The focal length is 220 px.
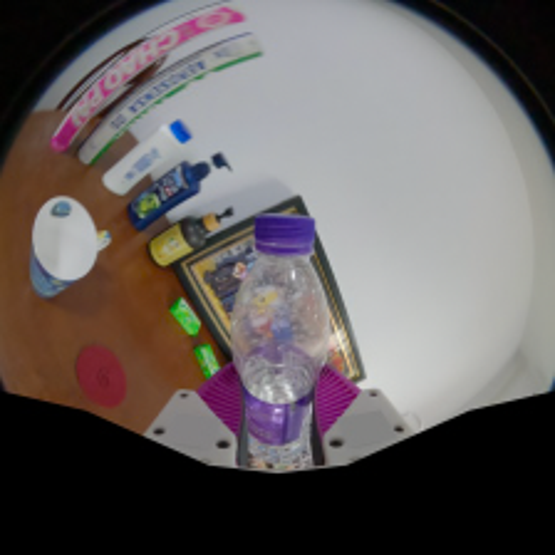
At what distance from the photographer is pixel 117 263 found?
1.006 ft

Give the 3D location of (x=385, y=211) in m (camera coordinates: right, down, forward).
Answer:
(0.295, -0.179, 0.530)

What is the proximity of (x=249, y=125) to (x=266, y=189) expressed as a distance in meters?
0.19

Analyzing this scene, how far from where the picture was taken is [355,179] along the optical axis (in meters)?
0.51

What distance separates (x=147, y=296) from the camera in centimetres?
36.2

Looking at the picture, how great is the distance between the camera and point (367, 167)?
19.44 inches

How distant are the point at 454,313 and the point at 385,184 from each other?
590 millimetres

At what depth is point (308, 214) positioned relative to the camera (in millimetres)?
483

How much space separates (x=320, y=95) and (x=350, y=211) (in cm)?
35.4

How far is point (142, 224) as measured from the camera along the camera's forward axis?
376 millimetres

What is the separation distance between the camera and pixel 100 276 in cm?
25.7

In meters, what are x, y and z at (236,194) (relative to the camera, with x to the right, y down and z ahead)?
(-0.108, -0.208, 0.517)

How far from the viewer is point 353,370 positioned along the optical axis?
62.2 centimetres

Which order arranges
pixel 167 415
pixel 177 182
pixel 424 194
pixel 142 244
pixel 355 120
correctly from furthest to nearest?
pixel 424 194
pixel 355 120
pixel 142 244
pixel 177 182
pixel 167 415

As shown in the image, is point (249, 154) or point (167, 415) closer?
point (167, 415)

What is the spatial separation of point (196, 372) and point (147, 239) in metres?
0.31

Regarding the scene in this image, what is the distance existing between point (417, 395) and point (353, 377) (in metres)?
0.53

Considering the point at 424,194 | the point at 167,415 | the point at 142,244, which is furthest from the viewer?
the point at 424,194

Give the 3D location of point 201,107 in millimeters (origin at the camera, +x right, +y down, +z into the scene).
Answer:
(-215, -471, 433)

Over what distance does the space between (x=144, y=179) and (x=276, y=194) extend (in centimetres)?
36.5

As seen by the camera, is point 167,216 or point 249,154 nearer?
point 249,154

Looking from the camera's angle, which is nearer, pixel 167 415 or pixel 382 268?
pixel 167 415

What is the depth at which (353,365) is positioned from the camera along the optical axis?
61.6 cm
